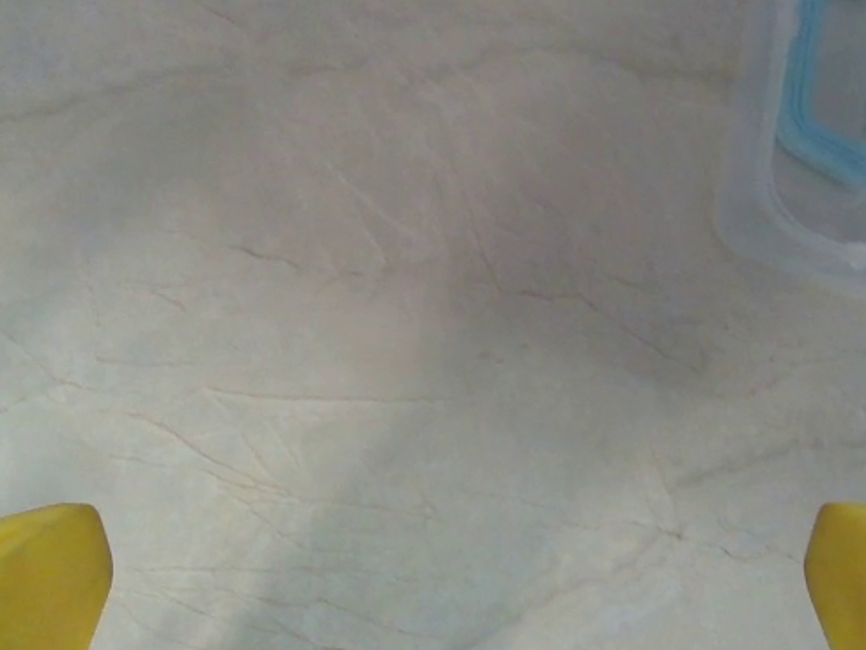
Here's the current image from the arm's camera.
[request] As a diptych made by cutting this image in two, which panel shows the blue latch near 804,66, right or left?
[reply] Right.
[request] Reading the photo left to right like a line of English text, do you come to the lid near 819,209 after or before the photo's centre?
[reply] After.
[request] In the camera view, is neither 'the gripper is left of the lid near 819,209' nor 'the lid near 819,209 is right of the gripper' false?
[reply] Yes.
